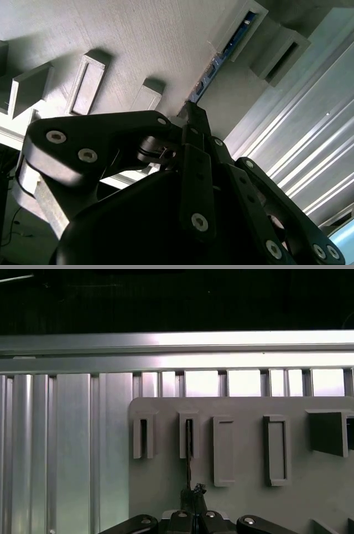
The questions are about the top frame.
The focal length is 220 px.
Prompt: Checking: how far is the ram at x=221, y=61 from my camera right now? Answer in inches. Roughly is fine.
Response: ~6in

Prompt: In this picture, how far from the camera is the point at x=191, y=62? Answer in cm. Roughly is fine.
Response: ~17cm

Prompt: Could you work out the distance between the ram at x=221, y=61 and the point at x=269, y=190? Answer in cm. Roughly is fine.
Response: ~9cm

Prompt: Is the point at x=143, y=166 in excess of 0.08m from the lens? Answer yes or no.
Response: yes

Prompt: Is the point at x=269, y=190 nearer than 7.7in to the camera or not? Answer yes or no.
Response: yes

